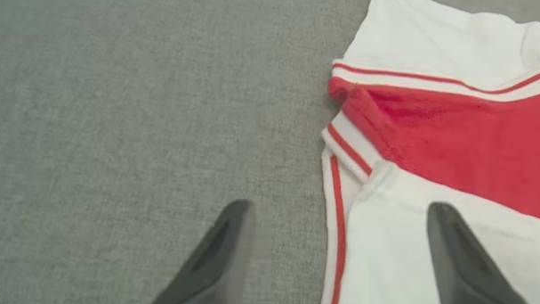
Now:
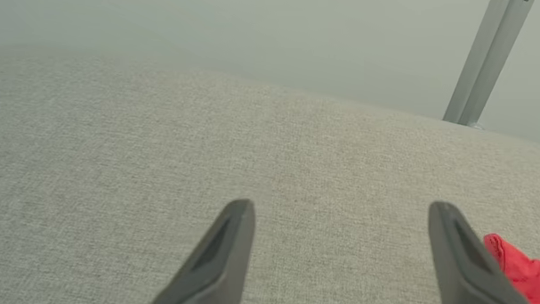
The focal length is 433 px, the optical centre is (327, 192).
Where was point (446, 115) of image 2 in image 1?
out of view
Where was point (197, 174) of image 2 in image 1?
[227, 46]
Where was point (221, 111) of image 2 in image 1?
out of view
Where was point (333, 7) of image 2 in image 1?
out of view
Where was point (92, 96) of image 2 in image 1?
out of view
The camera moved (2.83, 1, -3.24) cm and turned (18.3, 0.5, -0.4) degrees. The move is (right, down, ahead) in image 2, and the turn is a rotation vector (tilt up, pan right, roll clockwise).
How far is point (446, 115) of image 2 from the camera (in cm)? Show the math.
In image 1: out of view, so can't triangulate
Estimated depth ≈ 80.6 cm
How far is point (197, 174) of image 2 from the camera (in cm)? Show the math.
In image 1: (227, 46)
Lens distortion: small
Corrected for the turn = (227, 46) rotated by (-18.3, -0.5, 0.4) degrees = (229, 189)
Shift in x = 229 − 197 = 32 px
Pixels from centre = 229 − 327 = -98 px
Depth = (focal length × move right − pixels from centre × move ahead) ÷ shift = (433 × 2.83 − (-98) × (-3.24)) ÷ 32 = (1225.39 − 317.52) ÷ 32 = 907.87 ÷ 32 = 28.4 cm
